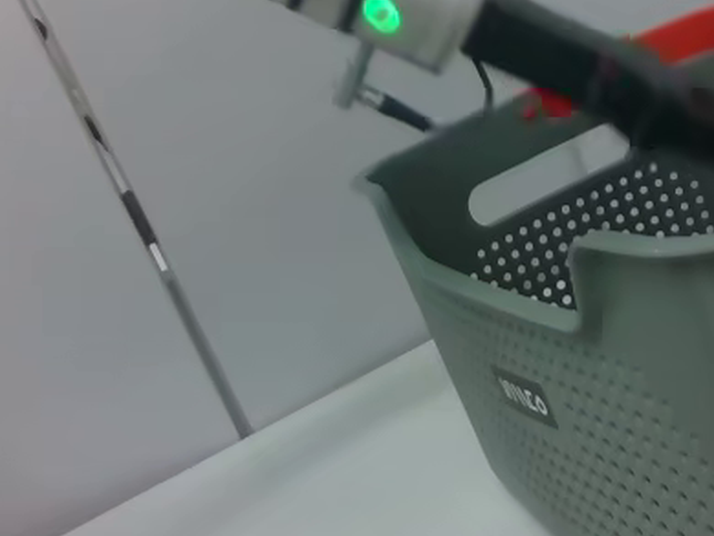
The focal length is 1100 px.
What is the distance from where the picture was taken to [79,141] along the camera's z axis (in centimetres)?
83.6

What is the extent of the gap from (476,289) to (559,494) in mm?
118

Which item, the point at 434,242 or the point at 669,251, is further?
the point at 434,242

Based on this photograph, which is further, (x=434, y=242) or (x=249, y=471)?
(x=249, y=471)

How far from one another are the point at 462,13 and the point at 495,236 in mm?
222

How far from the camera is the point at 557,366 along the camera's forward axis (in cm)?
43.2

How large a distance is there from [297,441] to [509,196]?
27.9cm

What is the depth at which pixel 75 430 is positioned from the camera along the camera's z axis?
874mm

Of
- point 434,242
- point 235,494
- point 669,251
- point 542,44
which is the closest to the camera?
point 669,251

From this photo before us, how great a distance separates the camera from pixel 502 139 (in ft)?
2.147

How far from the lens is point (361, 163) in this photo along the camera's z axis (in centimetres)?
90.2

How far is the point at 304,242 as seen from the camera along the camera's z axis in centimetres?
89.9

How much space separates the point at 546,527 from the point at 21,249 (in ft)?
1.498

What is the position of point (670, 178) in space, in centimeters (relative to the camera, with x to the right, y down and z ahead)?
(19.4, -5.6, 68.1)

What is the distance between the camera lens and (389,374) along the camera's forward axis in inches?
35.15

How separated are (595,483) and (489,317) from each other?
8.3cm

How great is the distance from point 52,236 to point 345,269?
22.9cm

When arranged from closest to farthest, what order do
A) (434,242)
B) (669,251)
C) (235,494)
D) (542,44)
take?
(669,251) → (542,44) → (434,242) → (235,494)

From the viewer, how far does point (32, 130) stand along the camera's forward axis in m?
0.825

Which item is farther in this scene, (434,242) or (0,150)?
(0,150)

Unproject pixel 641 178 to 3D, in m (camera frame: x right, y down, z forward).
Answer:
(0.175, -0.055, 0.678)

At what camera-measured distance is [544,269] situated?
66.9 centimetres

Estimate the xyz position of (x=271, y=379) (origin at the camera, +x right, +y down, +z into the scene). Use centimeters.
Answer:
(-7.0, 9.2, 91.0)
